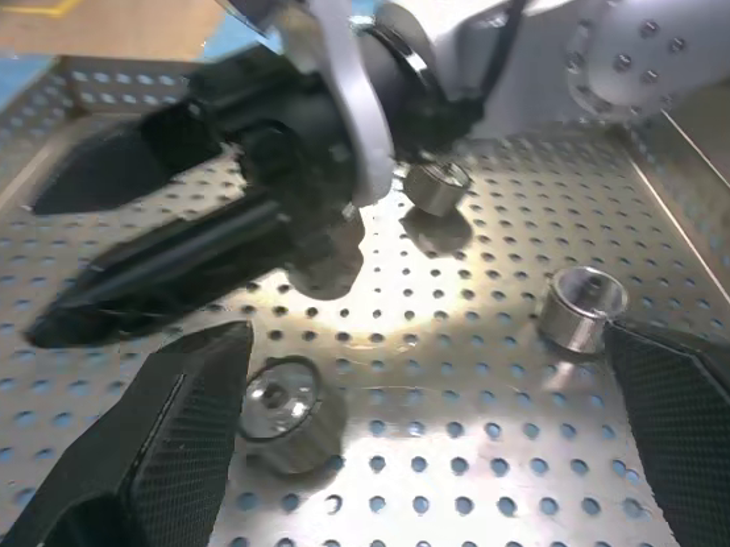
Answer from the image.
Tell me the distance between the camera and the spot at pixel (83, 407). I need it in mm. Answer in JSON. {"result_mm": 195}
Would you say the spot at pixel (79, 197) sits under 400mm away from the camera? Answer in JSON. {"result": true}
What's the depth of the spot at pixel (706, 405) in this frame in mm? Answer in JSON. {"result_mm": 70}
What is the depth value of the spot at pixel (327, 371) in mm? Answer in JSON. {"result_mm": 213}
